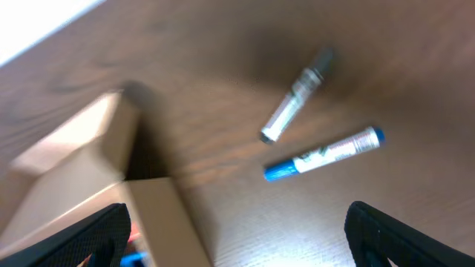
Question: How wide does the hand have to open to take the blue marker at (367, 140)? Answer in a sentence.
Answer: The blue marker at (367, 140) is approximately 2.0 centimetres in width.

